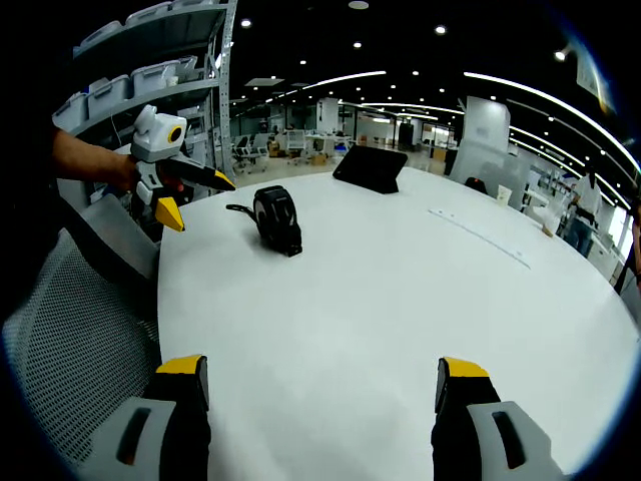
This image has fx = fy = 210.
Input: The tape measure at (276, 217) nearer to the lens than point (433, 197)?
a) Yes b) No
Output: a) Yes
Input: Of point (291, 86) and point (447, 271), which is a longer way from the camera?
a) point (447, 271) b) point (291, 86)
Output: b) point (291, 86)
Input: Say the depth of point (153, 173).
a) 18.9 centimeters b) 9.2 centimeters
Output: a) 18.9 centimeters
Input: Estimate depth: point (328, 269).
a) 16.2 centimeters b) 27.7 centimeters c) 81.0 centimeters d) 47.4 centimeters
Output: b) 27.7 centimeters
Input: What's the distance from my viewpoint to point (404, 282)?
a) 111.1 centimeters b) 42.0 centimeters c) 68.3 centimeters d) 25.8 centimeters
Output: d) 25.8 centimeters
